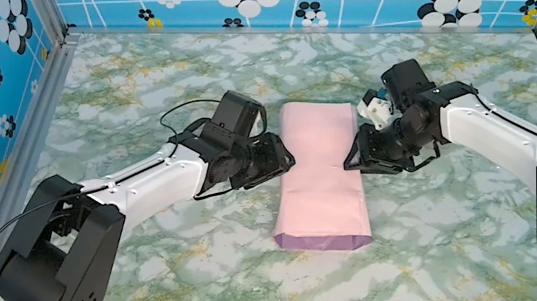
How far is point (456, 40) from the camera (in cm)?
121.3
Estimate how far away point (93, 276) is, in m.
0.47
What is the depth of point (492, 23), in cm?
125.5
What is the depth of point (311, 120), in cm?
98.3
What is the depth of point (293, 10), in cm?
123.2
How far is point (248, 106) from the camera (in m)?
0.74
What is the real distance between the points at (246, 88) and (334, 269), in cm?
43.0
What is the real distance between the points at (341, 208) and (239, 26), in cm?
56.7
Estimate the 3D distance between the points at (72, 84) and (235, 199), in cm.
46.5
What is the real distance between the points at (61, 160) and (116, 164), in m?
0.11
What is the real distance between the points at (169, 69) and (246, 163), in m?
0.45
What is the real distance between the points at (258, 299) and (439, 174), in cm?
41.8
